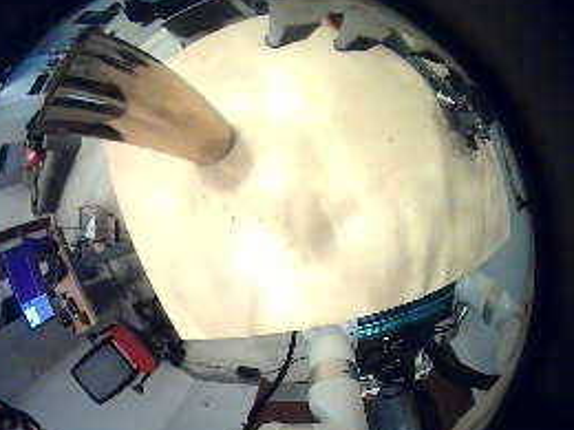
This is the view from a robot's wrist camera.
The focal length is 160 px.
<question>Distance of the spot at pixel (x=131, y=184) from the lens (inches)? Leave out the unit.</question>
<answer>12.2</answer>
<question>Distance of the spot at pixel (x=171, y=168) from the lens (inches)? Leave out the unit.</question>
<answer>12.1</answer>
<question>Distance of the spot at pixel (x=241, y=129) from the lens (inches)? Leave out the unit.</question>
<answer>11.8</answer>
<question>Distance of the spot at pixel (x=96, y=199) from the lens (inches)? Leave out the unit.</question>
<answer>41.9</answer>
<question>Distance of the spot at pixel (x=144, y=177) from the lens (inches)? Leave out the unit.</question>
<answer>12.1</answer>
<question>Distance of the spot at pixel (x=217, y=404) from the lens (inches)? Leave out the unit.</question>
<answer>28.7</answer>
